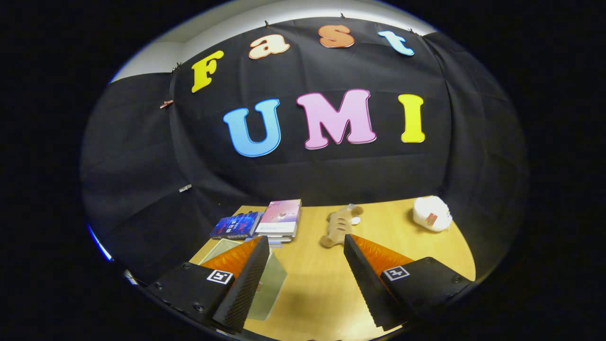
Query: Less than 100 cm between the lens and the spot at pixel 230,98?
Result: yes
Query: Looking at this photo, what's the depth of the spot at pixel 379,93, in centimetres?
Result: 59.9 cm
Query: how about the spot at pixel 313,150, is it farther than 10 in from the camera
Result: yes
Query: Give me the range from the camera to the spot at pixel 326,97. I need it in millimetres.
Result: 644 mm
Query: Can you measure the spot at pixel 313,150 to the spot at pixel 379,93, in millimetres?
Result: 486 mm
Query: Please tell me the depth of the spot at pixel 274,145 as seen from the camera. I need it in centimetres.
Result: 78.0 cm
